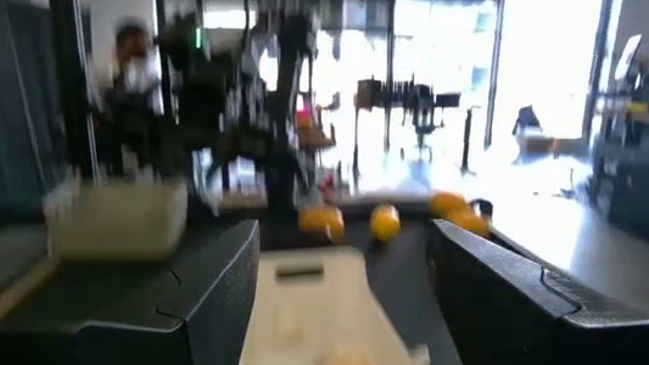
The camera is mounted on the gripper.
the point at x=603, y=185 z distance from camera	321 cm
the point at x=14, y=279 z distance from camera	54 cm
the point at x=286, y=203 z distance from camera	76 cm
the point at x=190, y=353 z distance from camera	6 cm
the point at x=26, y=52 z distance from camera	272 cm
the point at x=636, y=89 z distance from camera	333 cm
estimated 3D distance, the point at x=603, y=185 to the point at x=636, y=89	89 cm
